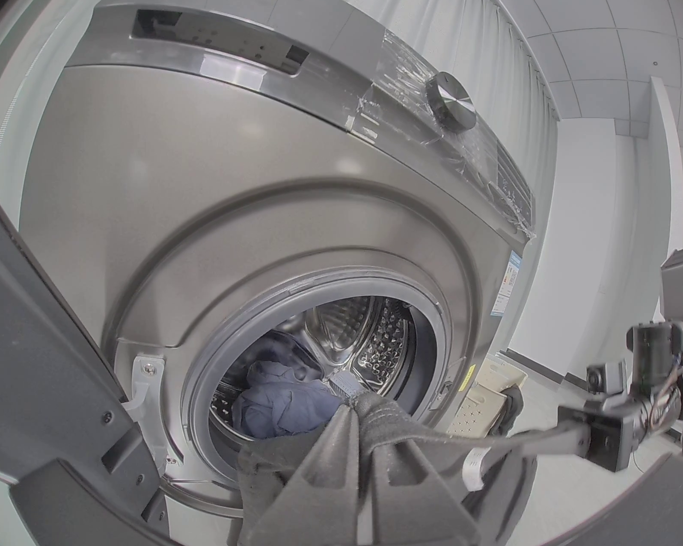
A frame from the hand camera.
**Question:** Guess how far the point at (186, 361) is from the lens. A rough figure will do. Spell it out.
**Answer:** five inches

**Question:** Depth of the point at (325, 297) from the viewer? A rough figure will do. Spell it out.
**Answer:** seven inches

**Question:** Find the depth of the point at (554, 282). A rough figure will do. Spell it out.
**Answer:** sixty-three inches

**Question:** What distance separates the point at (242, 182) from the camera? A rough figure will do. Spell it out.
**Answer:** five inches

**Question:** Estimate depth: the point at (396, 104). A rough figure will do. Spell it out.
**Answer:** five inches

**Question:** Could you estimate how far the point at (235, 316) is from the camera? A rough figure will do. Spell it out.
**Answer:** six inches

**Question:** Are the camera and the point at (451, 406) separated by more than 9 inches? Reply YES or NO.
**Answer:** YES

